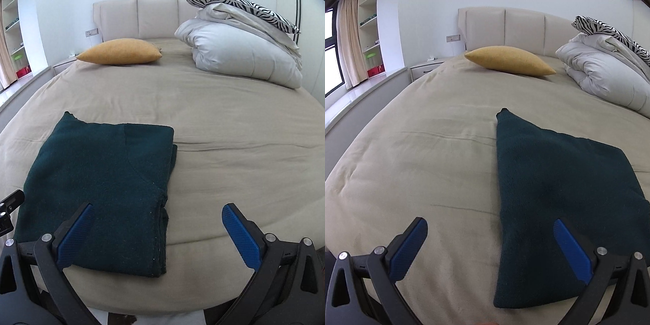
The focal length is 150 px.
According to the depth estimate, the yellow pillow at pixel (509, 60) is 54.2 centimeters from the camera.
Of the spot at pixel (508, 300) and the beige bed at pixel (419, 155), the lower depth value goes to the spot at pixel (508, 300).
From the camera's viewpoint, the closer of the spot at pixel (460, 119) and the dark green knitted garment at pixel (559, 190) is the dark green knitted garment at pixel (559, 190).
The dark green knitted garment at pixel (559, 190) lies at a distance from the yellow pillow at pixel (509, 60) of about 60.9 centimeters.
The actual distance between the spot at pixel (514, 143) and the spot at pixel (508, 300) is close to 17.4 centimeters.
